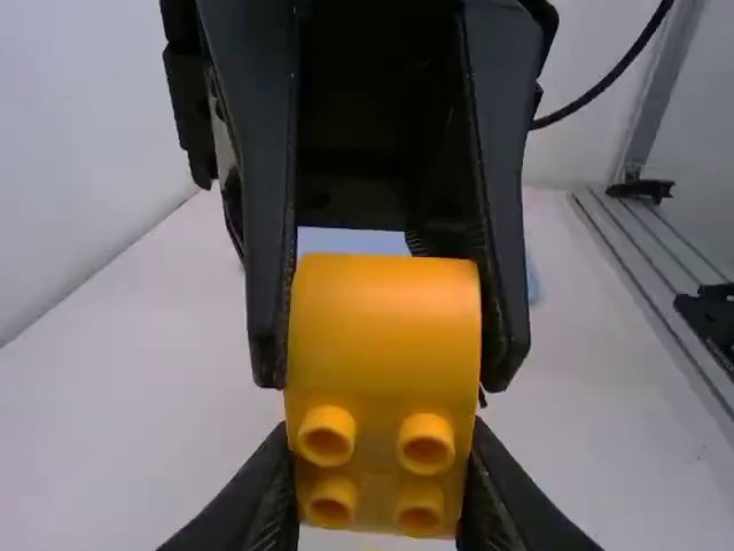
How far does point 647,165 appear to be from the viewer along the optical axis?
865 mm

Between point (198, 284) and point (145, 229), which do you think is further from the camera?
point (145, 229)

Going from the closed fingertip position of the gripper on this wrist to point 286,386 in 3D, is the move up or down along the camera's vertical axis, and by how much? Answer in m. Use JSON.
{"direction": "up", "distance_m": 0.017}

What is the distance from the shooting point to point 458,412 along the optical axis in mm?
72

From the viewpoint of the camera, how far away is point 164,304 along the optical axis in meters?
0.503

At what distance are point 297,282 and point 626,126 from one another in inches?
37.51

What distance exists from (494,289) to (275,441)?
0.047m

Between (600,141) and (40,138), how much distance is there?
0.888m

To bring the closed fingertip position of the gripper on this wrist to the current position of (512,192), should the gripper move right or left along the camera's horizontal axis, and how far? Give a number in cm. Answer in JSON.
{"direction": "right", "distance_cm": 2.3}

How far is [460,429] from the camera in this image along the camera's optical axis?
73 millimetres

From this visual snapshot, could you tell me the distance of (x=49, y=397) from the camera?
14.97 inches

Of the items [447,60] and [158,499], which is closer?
[447,60]

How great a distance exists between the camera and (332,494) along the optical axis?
3.05 inches

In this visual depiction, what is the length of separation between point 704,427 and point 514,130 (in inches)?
17.32

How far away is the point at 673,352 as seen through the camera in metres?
0.481

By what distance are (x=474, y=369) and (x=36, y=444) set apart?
40.3 cm

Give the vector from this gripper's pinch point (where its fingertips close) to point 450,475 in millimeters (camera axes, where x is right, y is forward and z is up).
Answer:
(12, -17, 0)

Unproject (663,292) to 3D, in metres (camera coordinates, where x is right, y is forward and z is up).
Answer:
(0.364, 0.564, -0.016)

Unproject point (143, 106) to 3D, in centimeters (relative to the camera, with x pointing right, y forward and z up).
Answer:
(-32.9, 62.8, 24.5)

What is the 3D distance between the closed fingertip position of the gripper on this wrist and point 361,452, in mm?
19

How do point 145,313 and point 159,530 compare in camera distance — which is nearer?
point 159,530

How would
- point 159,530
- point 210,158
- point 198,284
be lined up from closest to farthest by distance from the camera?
point 210,158 < point 159,530 < point 198,284

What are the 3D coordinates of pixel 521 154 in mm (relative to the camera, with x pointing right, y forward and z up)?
(27, 83, 23)

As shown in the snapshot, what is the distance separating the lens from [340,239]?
607 millimetres

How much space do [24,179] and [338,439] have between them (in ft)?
1.754

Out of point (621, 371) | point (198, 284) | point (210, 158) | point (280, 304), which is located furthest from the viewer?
point (198, 284)

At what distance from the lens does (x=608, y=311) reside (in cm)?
54.5
